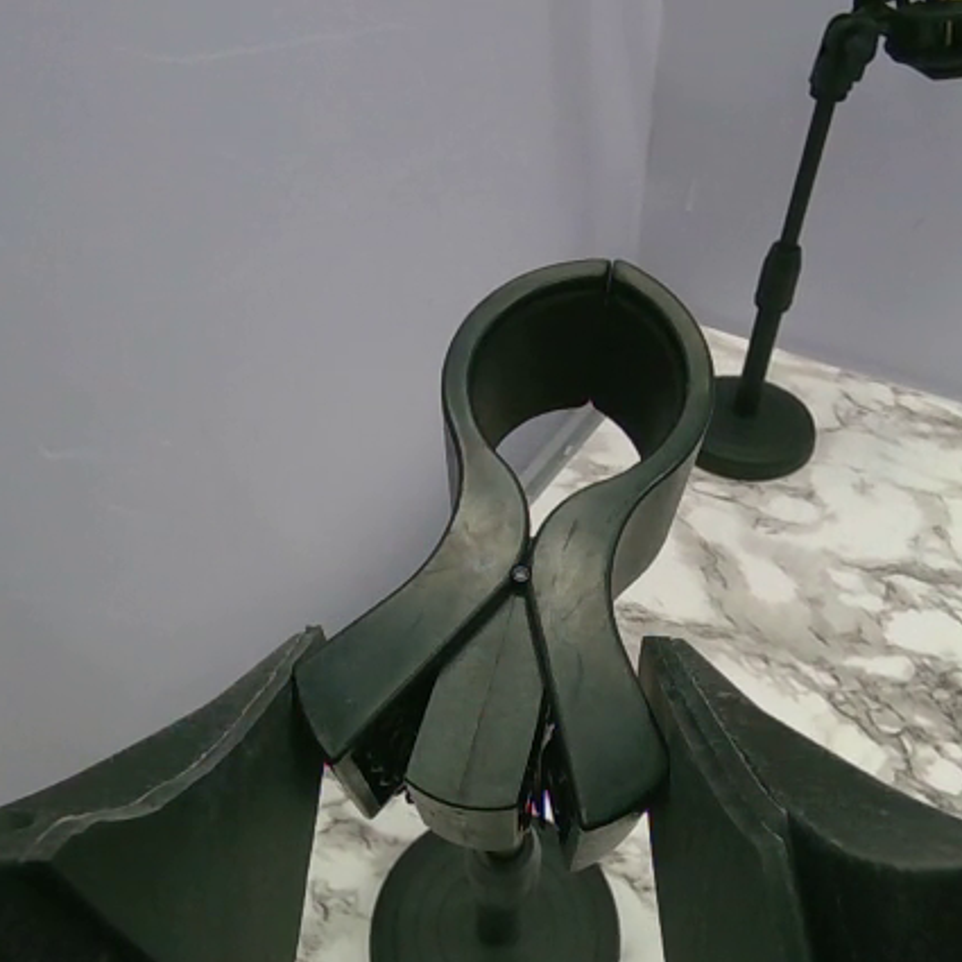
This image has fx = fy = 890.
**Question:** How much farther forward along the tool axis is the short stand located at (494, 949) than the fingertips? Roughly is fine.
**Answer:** Around 3 cm

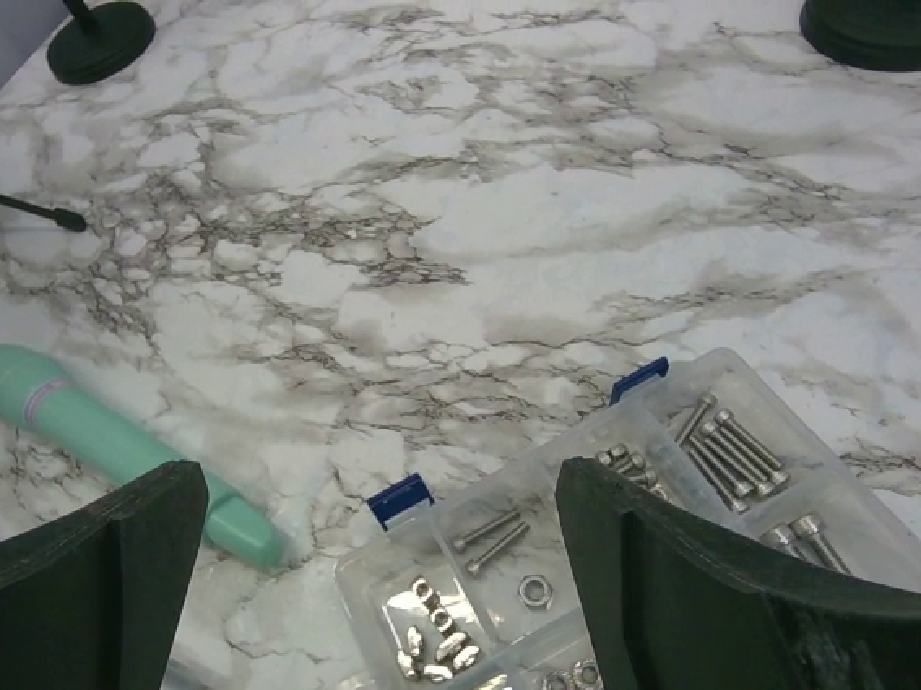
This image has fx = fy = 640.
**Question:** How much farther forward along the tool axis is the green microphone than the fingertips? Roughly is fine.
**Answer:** Around 16 cm

